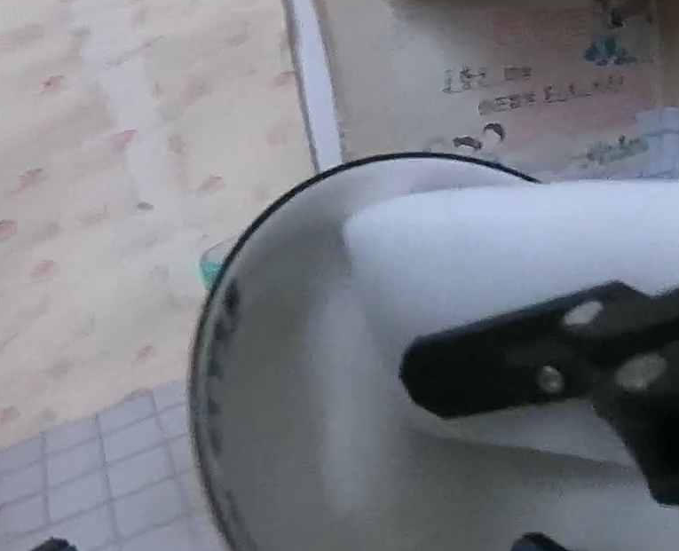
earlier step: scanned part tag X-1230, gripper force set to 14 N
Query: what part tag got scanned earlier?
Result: X-1230
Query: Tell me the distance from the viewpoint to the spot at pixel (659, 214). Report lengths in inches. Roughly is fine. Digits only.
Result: 4
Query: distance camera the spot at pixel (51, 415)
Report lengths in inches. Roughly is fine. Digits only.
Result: 10
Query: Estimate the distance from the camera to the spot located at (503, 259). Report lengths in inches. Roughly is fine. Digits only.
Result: 5
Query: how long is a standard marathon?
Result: About 42.2 km
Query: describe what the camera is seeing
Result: A black gripper and a smooth white object are over a pale dark-rimmed container, with cream patterned, grid-patterned and cartoon-printed surfaces around it.
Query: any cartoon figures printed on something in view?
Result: Yes, near the top right
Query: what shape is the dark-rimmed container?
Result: It's round.
